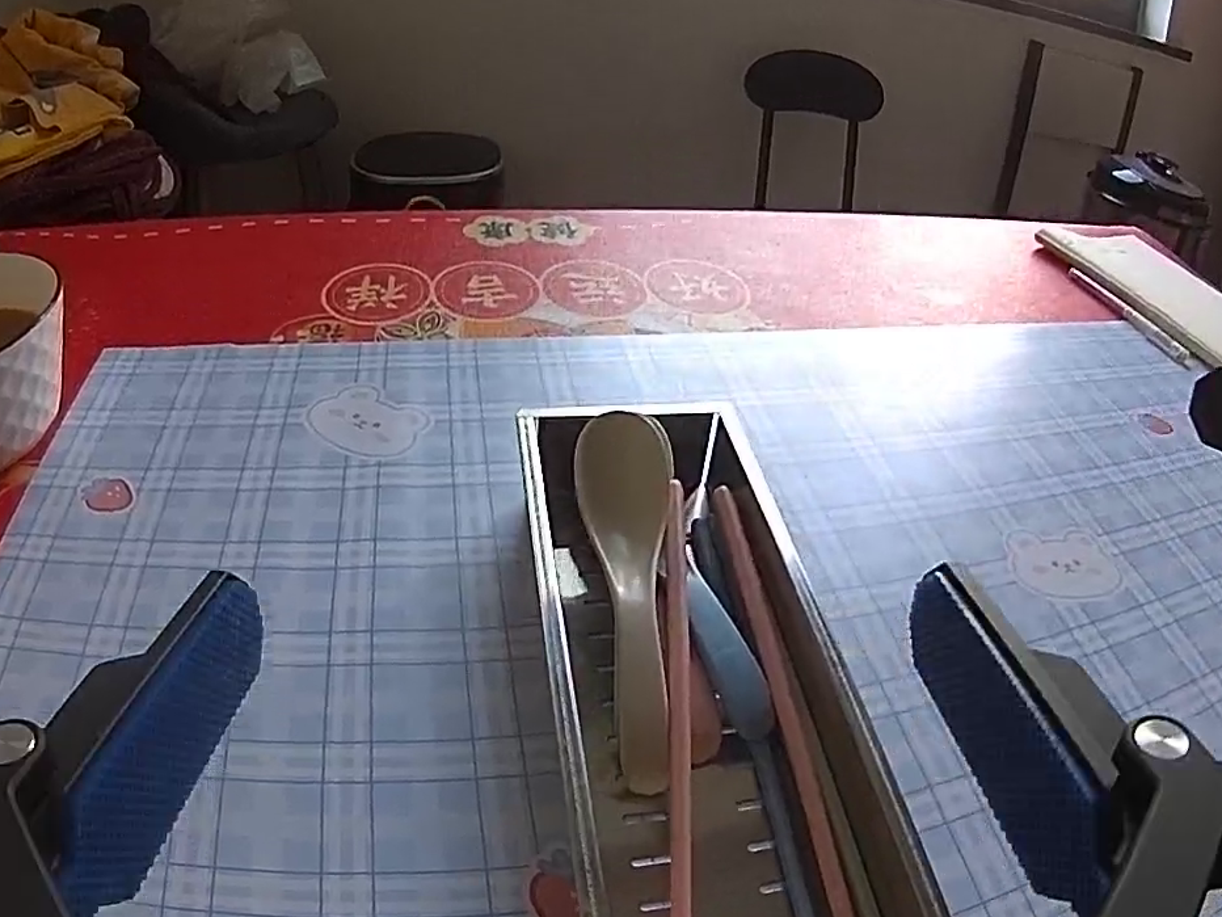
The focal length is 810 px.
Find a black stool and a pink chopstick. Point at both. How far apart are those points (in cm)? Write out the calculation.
Black stool: at (407, 169), depth ≈ 115.2 cm
Pink chopstick: at (728, 513), depth ≈ 32.4 cm
Difference across the image ≈ 45.1 cm
Depth difference = 115.2 − 32.4 = 82.8 cm
Distance = √(difference across the image² + depth difference²) = √(45.1² + 82.8²) = 94.3 cm
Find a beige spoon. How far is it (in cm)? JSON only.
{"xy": [619, 461], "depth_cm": 31.4}
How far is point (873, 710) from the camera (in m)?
0.265
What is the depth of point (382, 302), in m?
0.513
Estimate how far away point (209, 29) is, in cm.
96.7
